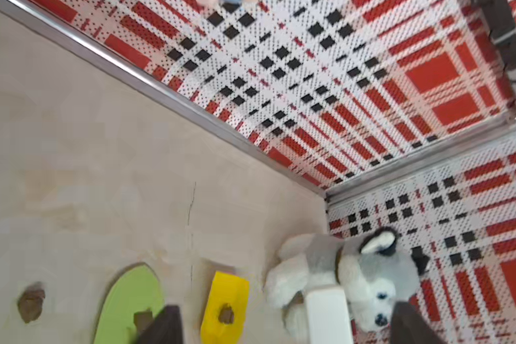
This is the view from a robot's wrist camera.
(1) Move the jaws to point at the yellow hand trowel at (222, 325): how far each way (inches)?
Solution: Left by 3.3 in, down by 13.0 in
(2) Project the fingertip-to-yellow hand trowel at (222, 325) vector onto the approach axis: how long is it (inches)?
Solution: 8.9 in
